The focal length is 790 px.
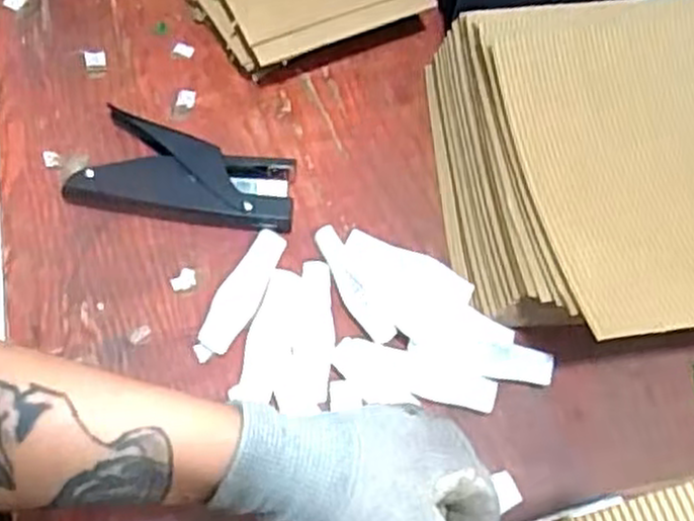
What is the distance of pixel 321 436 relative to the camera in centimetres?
33.8

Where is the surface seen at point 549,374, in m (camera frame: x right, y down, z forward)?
(0.127, 0.072, 0.507)

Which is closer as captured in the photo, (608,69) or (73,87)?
(608,69)

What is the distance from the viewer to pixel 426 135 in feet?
1.92

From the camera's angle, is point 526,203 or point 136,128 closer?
point 526,203

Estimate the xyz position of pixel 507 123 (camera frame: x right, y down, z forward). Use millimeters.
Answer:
(103, -88, 515)

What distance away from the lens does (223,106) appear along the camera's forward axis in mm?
587

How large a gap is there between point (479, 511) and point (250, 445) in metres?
0.11

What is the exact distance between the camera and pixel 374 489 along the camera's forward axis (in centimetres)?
32.8

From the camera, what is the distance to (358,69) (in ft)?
1.99

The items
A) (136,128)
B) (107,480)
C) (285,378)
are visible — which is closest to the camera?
(107,480)

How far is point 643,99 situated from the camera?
1.663 ft

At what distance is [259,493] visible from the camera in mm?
322

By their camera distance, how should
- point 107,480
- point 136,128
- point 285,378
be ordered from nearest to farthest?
1. point 107,480
2. point 285,378
3. point 136,128

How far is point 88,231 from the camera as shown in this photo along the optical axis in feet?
1.75

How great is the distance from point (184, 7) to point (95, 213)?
0.617 feet

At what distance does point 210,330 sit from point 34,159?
7.29 inches

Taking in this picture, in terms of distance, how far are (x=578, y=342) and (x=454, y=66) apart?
0.21 m

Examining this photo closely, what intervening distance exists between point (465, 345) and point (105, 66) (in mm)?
334

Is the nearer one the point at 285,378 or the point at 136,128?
the point at 285,378

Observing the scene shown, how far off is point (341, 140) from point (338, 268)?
0.11m

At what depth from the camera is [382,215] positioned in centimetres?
55.1

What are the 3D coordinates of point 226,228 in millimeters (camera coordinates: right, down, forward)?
(-84, -22, 541)
